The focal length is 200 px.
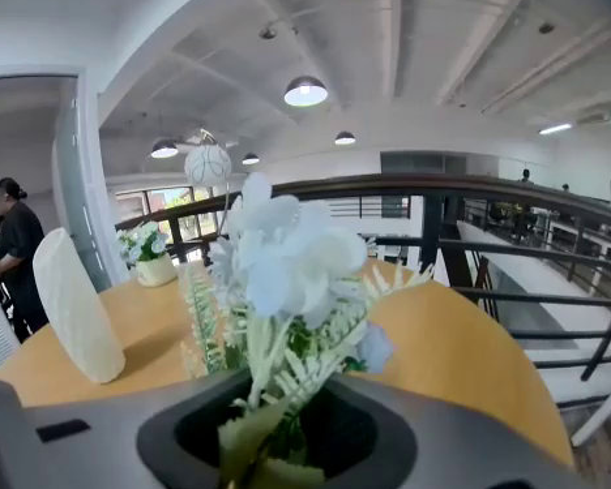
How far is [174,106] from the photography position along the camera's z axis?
10.466ft

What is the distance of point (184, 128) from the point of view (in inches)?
158.74

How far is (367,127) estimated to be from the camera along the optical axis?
491.9 centimetres

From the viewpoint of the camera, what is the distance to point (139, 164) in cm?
354.3

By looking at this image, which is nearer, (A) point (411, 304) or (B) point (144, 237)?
(A) point (411, 304)

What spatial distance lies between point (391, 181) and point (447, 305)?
1.570ft

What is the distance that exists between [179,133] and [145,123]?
2.887 feet

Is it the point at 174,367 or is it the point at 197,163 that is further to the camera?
the point at 197,163

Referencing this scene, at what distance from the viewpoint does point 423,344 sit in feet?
0.68

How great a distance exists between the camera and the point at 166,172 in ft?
13.66

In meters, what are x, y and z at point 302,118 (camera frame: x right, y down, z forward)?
(-0.018, -3.586, 5.222)

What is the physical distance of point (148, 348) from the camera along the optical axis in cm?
20.9

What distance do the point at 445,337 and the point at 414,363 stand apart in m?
0.07

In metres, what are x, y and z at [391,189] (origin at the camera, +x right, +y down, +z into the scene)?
(0.290, -0.189, 0.655)

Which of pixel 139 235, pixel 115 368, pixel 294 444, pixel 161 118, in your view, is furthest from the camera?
pixel 161 118

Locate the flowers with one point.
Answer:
(283, 262)

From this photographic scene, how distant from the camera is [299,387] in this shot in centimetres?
7.2

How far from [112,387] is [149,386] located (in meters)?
0.06

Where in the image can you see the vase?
(81, 307)
